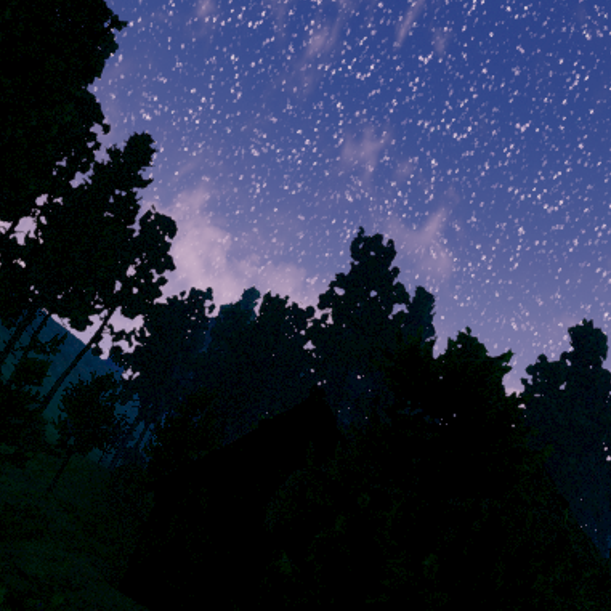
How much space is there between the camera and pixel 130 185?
5840cm

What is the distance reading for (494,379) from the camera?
239cm

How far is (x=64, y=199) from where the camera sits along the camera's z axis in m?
46.3

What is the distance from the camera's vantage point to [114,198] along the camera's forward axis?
194 ft

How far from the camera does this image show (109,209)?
2203 inches

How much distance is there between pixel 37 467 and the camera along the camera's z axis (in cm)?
4486

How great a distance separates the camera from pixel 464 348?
2.50m

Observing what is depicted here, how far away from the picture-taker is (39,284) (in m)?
49.9
